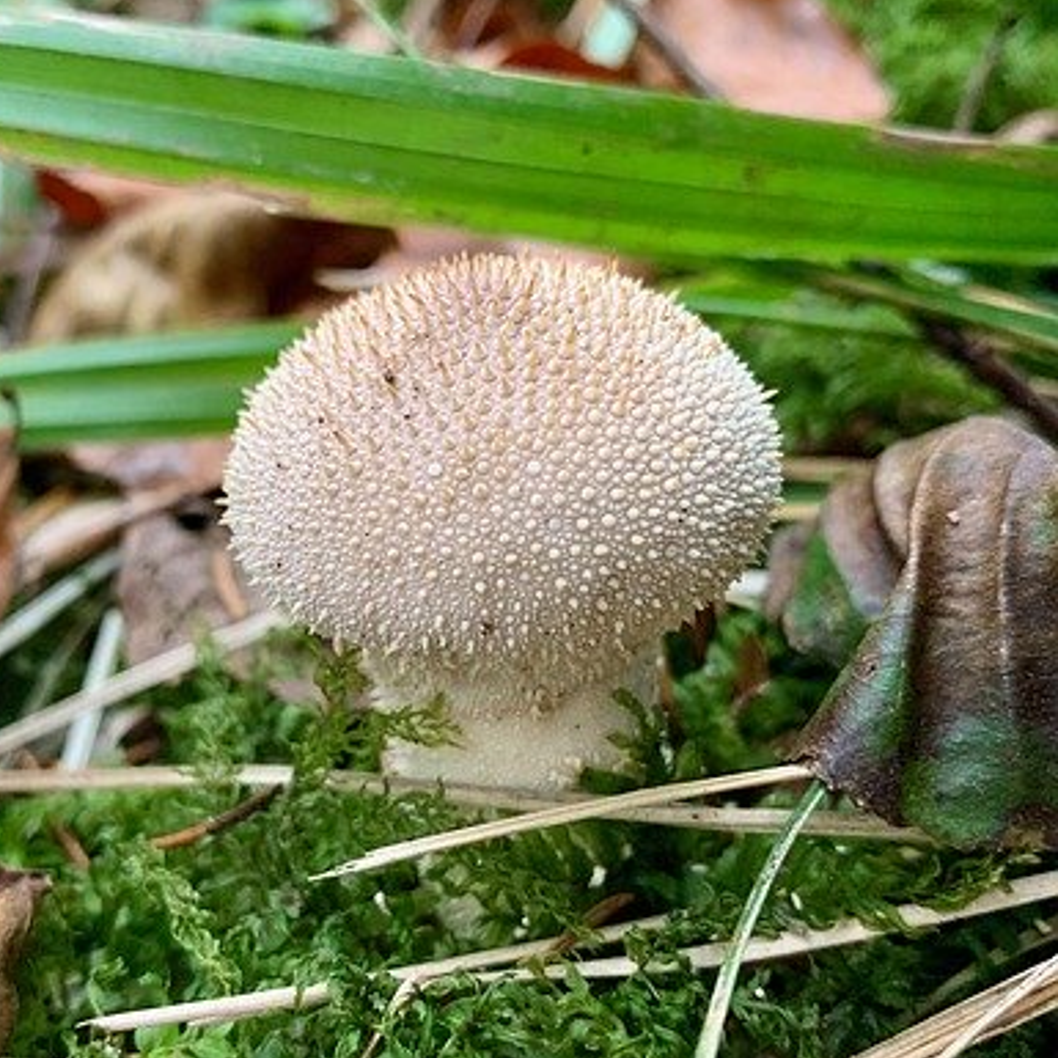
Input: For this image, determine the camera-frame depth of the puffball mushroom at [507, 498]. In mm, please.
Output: 163
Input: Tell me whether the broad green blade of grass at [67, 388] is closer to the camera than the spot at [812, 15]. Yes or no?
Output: yes
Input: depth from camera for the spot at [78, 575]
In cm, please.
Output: 23.8
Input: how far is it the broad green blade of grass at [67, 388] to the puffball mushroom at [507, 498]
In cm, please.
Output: 8.6
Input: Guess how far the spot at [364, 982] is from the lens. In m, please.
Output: 0.173
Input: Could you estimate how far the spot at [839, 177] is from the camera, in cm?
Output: 20.0
